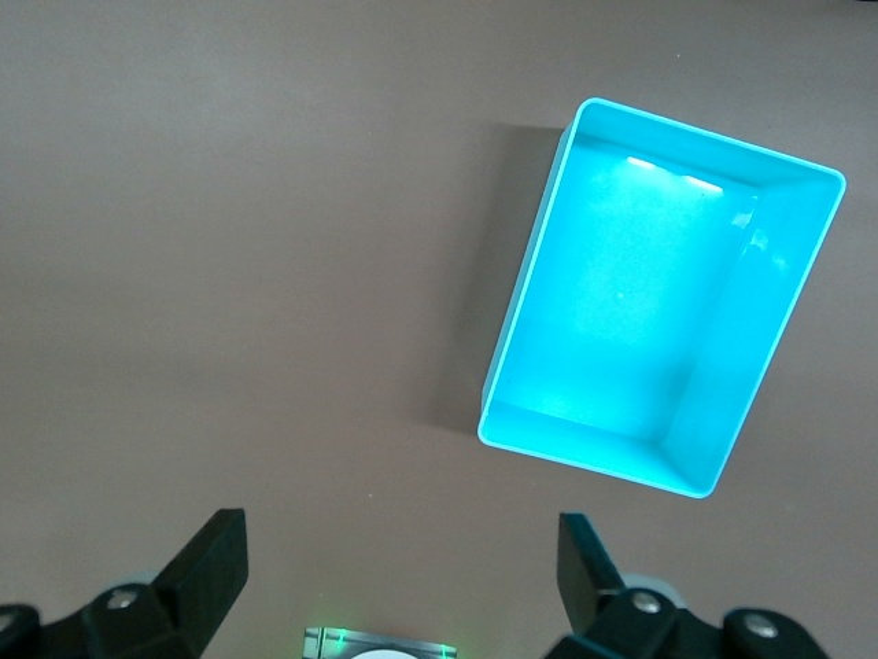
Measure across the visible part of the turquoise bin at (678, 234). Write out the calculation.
True size ≈ 31.8 cm
Edge pixels: (607, 473), (711, 133)
Size in pixels = √((711 − 607)² + (473 − 133)²) = 356 px
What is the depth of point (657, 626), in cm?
9.7
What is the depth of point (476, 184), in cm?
54.7
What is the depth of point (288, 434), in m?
0.611
